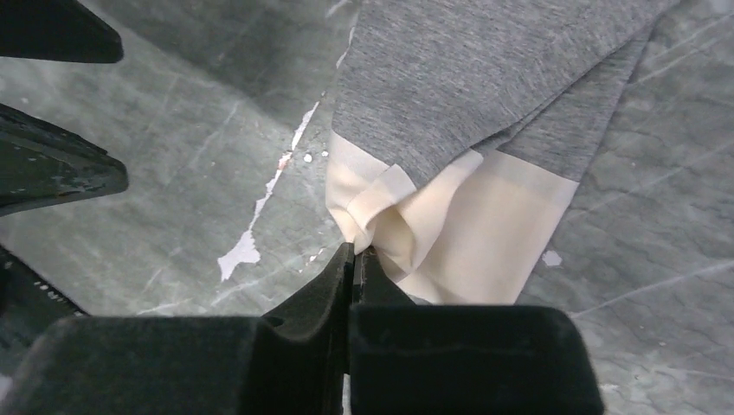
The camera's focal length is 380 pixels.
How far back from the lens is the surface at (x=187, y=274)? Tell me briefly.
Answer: The surface at (x=187, y=274) sits about 22 centimetres away.
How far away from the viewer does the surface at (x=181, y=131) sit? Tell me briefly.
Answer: Depth: 18 centimetres.
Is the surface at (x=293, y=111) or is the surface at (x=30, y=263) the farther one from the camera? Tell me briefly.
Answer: I'd go with the surface at (x=30, y=263).
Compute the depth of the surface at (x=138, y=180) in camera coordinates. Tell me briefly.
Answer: Depth: 20 centimetres.
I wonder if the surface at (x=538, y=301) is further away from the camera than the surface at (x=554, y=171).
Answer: yes
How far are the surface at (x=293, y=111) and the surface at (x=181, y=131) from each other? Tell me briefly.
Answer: I get 6 centimetres.
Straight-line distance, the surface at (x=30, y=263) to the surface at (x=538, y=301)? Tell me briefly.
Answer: Straight line: 32 centimetres.
